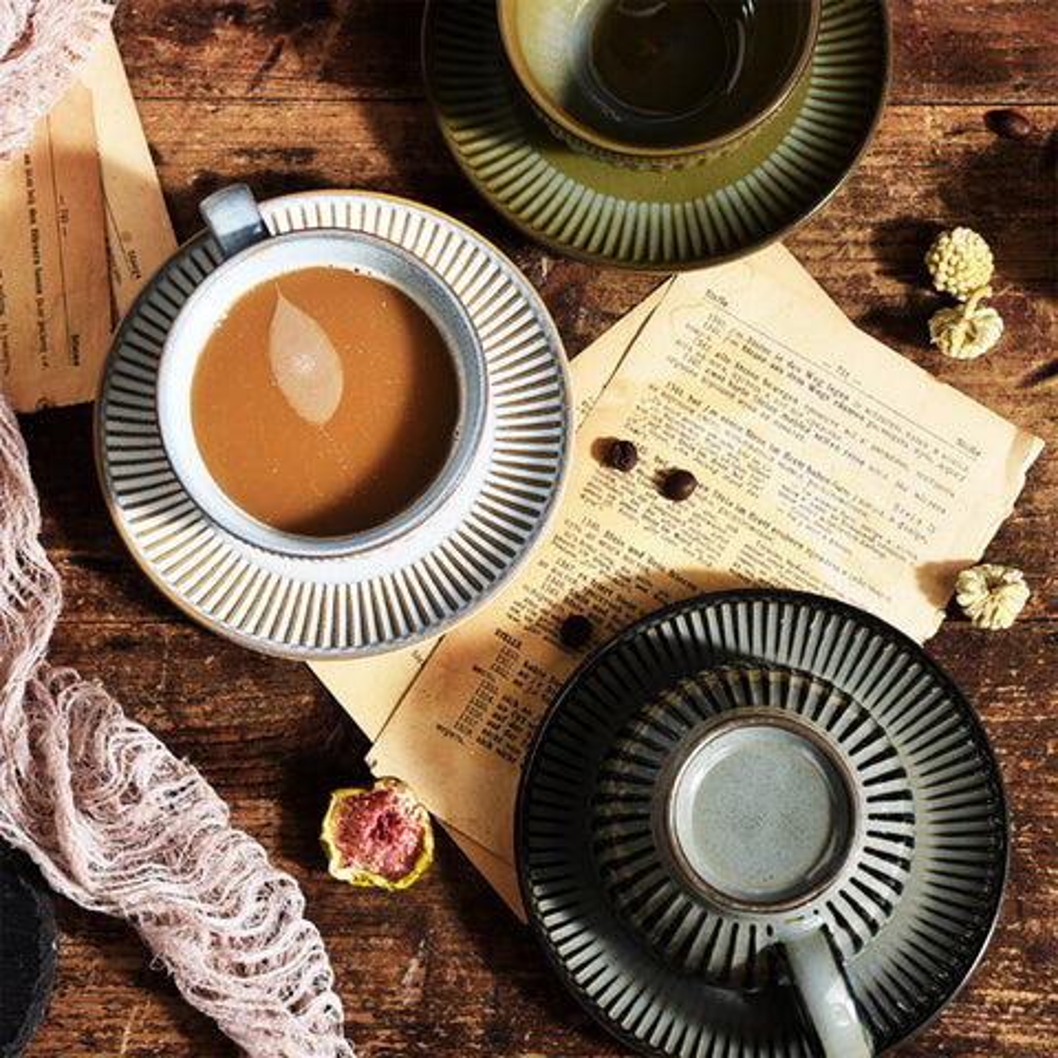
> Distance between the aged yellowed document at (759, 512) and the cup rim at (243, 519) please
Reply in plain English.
~172 mm
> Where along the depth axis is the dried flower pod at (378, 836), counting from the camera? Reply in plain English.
Looks like 554 mm.
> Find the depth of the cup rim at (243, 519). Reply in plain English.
510 mm, roughly.
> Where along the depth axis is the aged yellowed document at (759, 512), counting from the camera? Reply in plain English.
About 570 mm from the camera.
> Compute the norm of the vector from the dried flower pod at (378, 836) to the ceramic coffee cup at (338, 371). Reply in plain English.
Estimated: 151 mm.
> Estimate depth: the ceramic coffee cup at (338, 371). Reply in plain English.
Close to 517 mm.
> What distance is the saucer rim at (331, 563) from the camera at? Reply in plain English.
The depth is 521 mm.
